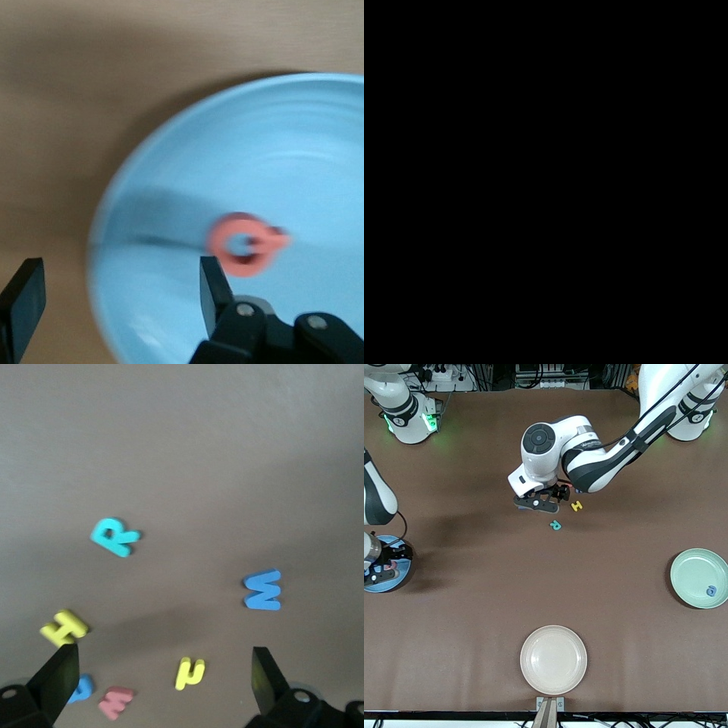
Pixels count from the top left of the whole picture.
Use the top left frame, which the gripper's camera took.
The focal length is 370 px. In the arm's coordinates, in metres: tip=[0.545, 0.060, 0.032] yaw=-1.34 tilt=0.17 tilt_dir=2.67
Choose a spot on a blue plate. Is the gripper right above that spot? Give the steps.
Blue plate: pixel (356, 142)
Going straight down, the gripper lands at: (128, 243)
Error right in the picture ~ 0.106 m
Error up in the picture ~ 0.051 m
Picture right, in the arm's axes = (cos(yaw), sin(yaw)) = (cos(-1.34), sin(-1.34)) = (0.229, -0.973)
Picture up, in the arm's axes = (-sin(yaw), cos(yaw)) = (0.973, 0.229)
Move = error right * picture right + error up * picture up = 0.106 * (0.229, -0.973) + 0.051 * (0.973, 0.229) = (0.074, -0.091) m
New position = tip + move = (0.545, 0.060) + (0.074, -0.091) = (0.619, -0.031) m
Distance to move = sqrt(0.074**2 + (-0.091)**2) = 0.117 m
Lined up (within 0.02 m)? 0.117 >= 0.02, so no
